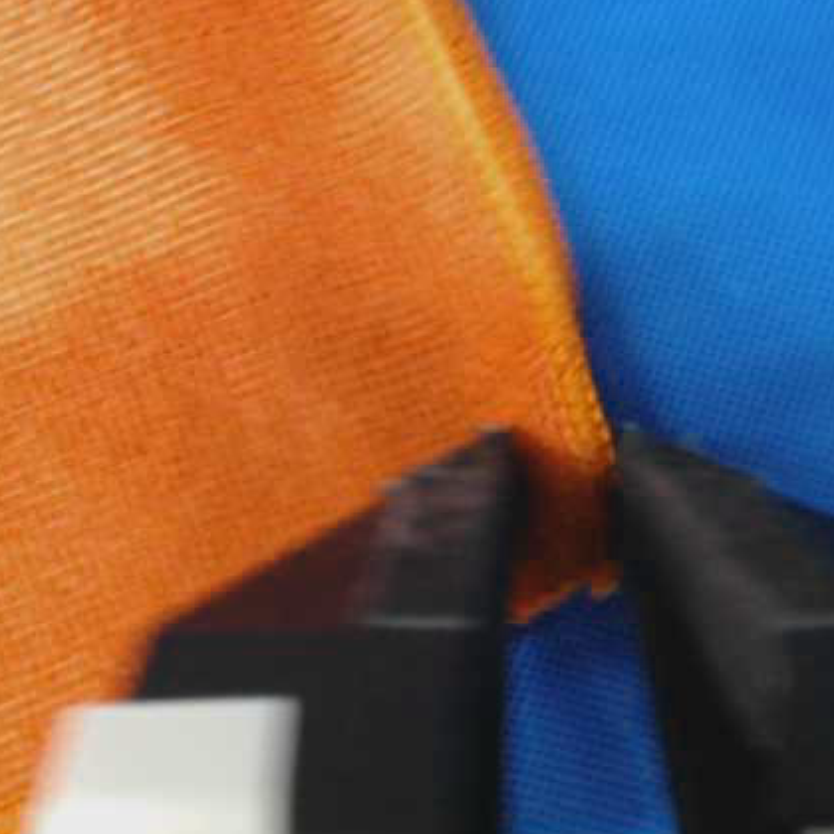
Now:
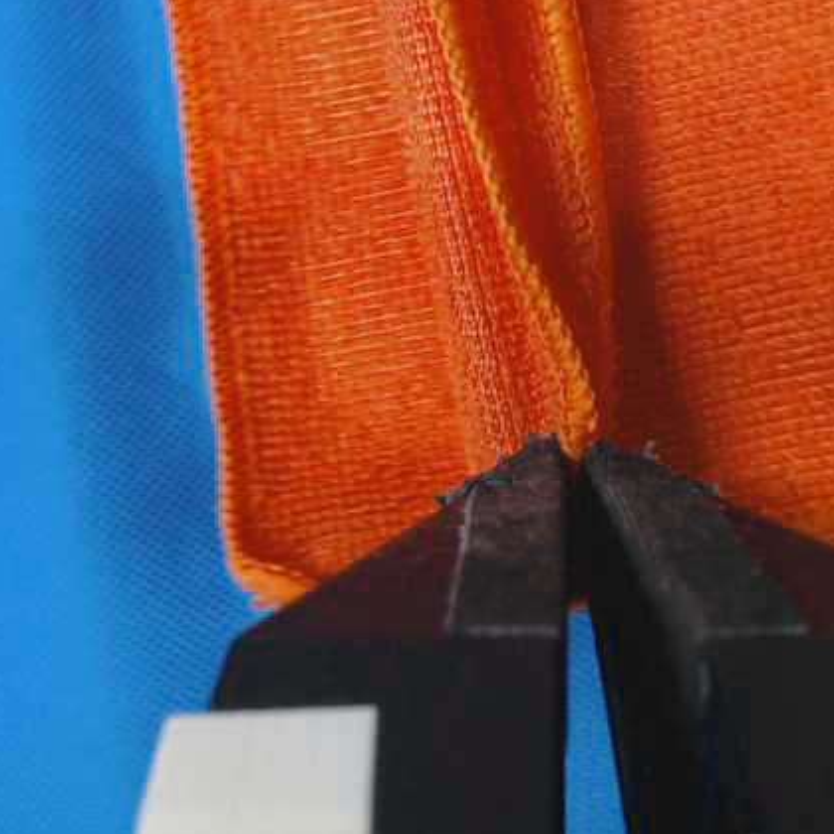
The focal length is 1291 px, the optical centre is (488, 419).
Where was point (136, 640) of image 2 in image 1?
out of view
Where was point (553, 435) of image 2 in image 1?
moved
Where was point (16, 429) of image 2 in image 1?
out of view
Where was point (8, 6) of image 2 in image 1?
out of view
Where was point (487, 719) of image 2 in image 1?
on the gripper
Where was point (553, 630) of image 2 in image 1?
on the gripper
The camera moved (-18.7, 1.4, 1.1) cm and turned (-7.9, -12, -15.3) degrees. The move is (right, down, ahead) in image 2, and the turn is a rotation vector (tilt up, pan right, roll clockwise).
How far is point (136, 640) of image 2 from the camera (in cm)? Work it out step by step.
Match in image 1: out of view, so can't triangulate
Depth ~ 18.4 cm
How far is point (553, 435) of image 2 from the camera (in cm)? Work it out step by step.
Match in image 1: it moved, so can't triangulate
Depth ~ 15.0 cm
